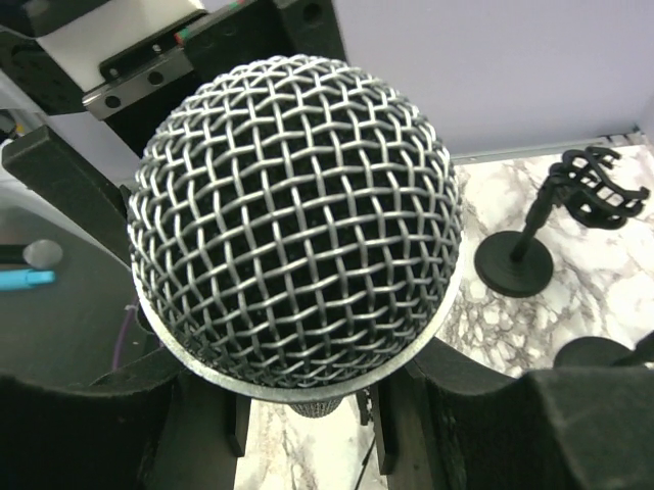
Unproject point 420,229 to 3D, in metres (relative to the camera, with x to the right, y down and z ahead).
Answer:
(0.016, -0.003, 0.069)

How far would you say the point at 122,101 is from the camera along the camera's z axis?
16.6 cm

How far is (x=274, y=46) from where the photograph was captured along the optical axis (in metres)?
0.166

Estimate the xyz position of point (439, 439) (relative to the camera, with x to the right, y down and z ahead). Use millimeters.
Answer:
(16, 28, 57)

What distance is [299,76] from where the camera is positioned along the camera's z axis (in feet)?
0.233

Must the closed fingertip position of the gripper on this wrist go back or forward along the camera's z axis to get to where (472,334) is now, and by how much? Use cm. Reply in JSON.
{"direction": "forward", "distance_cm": 39.9}

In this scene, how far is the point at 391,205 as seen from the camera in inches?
2.64

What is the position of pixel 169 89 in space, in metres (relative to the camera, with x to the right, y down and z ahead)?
(-0.071, -0.069, 0.175)

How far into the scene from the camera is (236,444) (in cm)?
11.0

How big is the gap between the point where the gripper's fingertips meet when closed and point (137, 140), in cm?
11.5

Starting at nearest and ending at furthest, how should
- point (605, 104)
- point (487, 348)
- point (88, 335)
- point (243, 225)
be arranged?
1. point (243, 225)
2. point (487, 348)
3. point (88, 335)
4. point (605, 104)

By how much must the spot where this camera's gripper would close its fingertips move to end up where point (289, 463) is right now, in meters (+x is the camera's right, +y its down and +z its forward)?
(-0.043, 0.245, 0.338)

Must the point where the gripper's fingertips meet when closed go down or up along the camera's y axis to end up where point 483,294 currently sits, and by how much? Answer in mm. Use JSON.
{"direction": "down", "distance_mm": 49}

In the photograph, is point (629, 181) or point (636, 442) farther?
point (629, 181)

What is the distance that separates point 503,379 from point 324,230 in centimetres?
4.1

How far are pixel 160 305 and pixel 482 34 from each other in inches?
26.19

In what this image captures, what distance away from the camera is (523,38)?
0.598 m

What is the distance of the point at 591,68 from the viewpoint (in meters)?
0.646

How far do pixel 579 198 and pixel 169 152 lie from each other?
48.2cm

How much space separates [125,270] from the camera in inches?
26.58

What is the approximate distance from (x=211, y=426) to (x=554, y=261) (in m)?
0.620

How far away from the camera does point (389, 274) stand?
66 millimetres

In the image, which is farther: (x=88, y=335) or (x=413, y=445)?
(x=88, y=335)

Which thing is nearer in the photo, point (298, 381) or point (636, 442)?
point (636, 442)

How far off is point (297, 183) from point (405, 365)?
4.4 centimetres

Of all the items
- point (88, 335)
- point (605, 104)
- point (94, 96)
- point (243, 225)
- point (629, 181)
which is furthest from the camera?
point (605, 104)

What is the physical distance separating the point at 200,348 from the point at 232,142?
0.037 m
